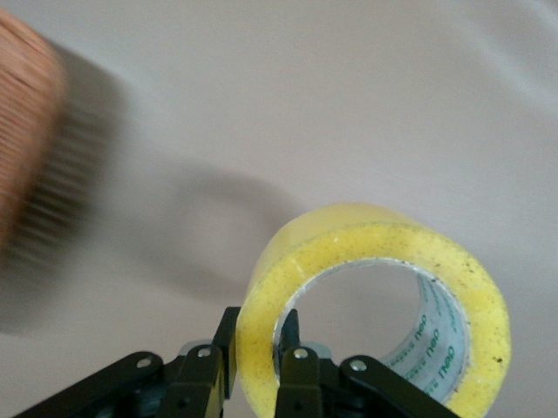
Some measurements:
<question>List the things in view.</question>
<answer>Roll of tape, black gripper, part of a brown woven-looking object, pale surface</answer>
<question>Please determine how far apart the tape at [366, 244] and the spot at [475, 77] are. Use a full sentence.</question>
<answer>The distance separating the tape at [366, 244] and the spot at [475, 77] is roughly 27.9 cm.</answer>
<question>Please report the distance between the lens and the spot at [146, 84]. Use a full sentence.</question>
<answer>The spot at [146, 84] appears at a camera distance of 28.4 cm.</answer>
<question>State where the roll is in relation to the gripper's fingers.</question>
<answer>Gripped between them</answer>
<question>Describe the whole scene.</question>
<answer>A black gripper holds a yellowish roll of tape above a plain, pale surface. The tape's inner core is white with green lettering, and a soft shadow falls on the surface. Part of a reddish-brown, ribbed object that looks woven shows at the upper left edge.</answer>
